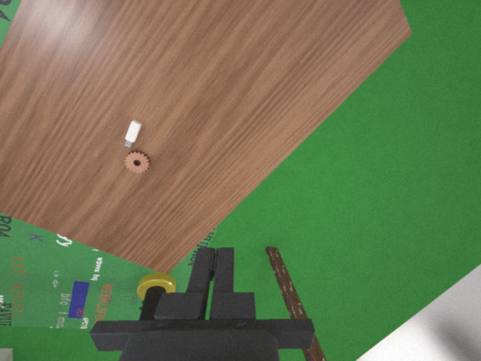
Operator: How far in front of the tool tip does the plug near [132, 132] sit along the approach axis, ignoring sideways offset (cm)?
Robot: Roughly 21.7cm
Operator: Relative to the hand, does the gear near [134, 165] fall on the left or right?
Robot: Left
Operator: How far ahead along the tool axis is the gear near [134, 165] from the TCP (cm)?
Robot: Roughly 22.2cm
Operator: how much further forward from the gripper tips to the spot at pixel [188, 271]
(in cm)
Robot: Roughly 27.0cm
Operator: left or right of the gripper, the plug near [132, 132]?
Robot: Left
